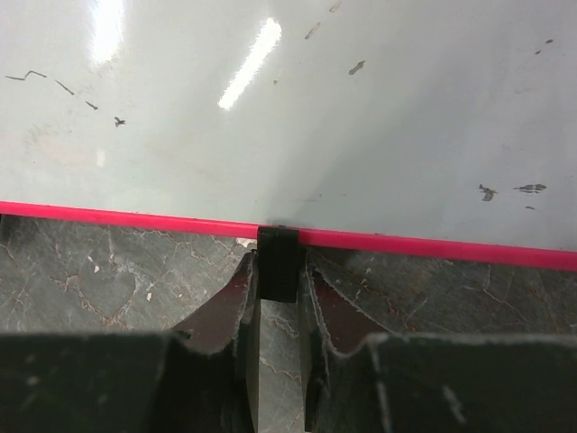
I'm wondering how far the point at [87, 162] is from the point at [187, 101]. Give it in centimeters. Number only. 4.6
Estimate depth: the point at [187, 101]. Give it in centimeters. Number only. 11.7
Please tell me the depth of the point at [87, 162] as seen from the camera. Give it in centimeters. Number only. 13.5
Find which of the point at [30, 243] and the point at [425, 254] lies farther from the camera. point at [30, 243]
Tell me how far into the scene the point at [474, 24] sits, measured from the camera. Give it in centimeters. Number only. 9.7
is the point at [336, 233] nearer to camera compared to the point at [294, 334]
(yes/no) yes
